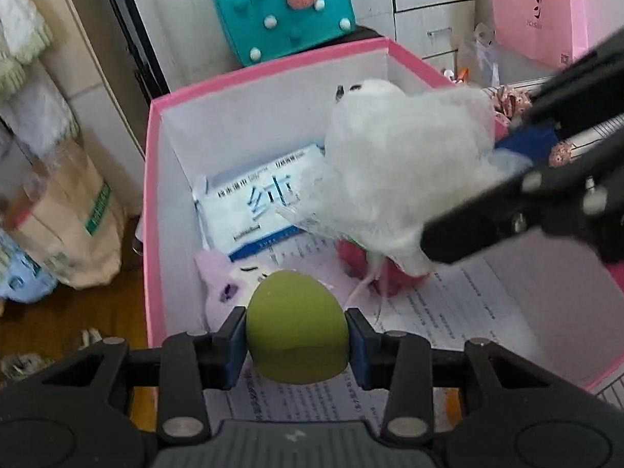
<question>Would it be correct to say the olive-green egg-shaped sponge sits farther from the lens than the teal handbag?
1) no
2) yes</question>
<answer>1</answer>
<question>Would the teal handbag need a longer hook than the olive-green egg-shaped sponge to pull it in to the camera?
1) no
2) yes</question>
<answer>2</answer>
